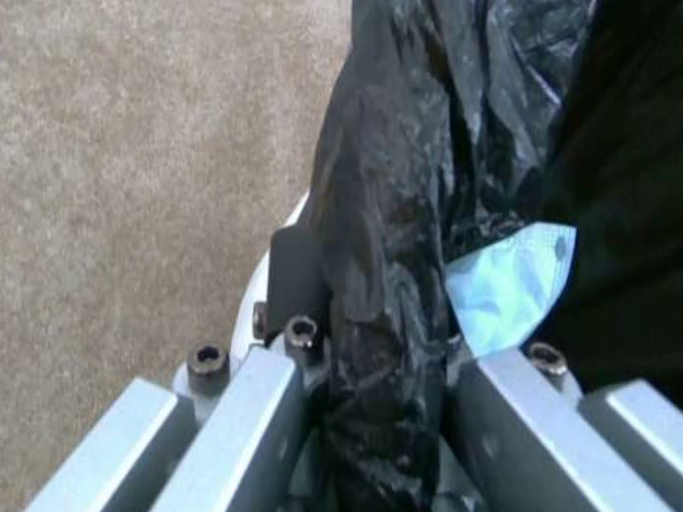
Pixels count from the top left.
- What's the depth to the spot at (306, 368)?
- ~3.9 inches
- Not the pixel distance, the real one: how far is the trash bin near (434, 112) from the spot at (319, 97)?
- ~18.9 inches
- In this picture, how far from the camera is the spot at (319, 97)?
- ~22.0 inches
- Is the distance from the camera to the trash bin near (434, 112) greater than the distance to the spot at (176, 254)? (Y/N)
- N
